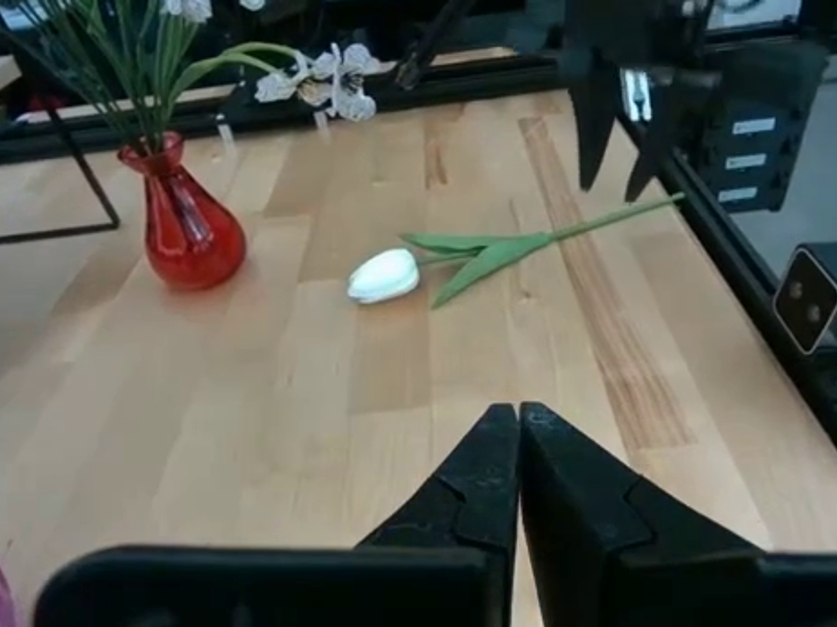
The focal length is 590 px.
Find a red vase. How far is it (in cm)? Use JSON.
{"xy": [194, 237], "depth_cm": 41.2}
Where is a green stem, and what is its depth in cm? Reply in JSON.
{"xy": [588, 226], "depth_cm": 43.7}
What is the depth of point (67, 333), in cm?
41.2
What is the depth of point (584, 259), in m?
0.41
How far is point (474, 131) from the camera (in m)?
0.59
